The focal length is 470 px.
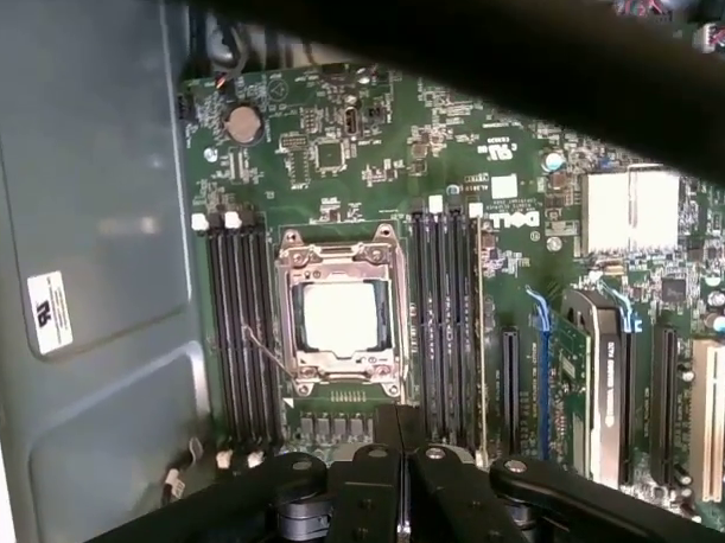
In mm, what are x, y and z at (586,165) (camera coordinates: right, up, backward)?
(119, 57, -249)

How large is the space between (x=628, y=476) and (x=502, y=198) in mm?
175

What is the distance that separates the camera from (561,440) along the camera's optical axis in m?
0.23

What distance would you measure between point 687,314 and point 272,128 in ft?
0.83

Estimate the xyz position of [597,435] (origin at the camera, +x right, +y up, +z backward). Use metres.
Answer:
(0.100, -0.070, -0.198)

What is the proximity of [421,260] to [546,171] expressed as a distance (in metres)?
0.08

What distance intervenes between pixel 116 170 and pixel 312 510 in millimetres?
191

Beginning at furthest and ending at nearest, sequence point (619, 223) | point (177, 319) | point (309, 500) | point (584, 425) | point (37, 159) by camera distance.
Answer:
point (177, 319)
point (619, 223)
point (584, 425)
point (37, 159)
point (309, 500)

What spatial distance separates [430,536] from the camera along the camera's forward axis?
9.8 cm

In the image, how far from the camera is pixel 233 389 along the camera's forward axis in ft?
0.96

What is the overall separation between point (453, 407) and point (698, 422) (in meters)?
0.13

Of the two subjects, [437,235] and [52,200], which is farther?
[437,235]

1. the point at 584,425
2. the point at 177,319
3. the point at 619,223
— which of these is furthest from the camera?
the point at 177,319

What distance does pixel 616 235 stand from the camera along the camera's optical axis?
242 mm

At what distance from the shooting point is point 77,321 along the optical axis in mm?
195

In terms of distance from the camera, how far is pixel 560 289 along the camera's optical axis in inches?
10.19

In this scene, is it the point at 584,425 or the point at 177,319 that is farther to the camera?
the point at 177,319

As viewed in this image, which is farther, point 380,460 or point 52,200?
point 52,200

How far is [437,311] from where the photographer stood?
0.27m

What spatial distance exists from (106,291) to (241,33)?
17.2 centimetres

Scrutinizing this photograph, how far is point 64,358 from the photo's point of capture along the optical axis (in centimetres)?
18.7

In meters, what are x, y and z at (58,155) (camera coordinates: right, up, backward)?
(-0.124, 0.047, -0.189)

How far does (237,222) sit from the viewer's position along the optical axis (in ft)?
0.87
